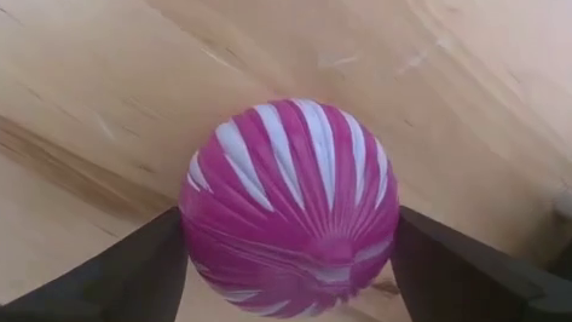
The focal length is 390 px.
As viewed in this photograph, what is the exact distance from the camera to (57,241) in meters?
0.113

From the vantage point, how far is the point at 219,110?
0.113 metres

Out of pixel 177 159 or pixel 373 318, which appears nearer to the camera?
pixel 177 159

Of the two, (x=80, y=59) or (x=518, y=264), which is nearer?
(x=518, y=264)

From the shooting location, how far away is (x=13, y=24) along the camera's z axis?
92mm

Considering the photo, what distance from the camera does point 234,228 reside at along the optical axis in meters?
0.085

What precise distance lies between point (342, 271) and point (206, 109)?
0.058 m

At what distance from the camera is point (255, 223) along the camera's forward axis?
84 millimetres

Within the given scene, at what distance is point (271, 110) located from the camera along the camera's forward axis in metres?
0.093

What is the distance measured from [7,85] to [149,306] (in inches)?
2.78

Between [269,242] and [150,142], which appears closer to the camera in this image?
[269,242]

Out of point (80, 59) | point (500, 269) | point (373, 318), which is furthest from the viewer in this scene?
point (373, 318)

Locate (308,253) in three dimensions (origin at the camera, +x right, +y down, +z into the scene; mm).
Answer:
(5, 20, 85)

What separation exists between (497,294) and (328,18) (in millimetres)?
80

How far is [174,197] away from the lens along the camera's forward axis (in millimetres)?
118

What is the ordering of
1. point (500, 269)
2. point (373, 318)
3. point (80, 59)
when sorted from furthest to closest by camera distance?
point (373, 318) → point (80, 59) → point (500, 269)

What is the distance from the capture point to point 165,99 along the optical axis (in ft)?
0.354

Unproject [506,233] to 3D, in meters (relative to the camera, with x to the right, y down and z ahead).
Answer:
(0.083, 0.027, 0.156)

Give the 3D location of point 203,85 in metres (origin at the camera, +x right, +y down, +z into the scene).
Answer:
(-0.024, -0.022, 0.110)

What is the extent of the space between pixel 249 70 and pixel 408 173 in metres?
0.065

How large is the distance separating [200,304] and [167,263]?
5.5cm

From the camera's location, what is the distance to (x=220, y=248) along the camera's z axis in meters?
0.087

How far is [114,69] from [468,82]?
0.359 ft
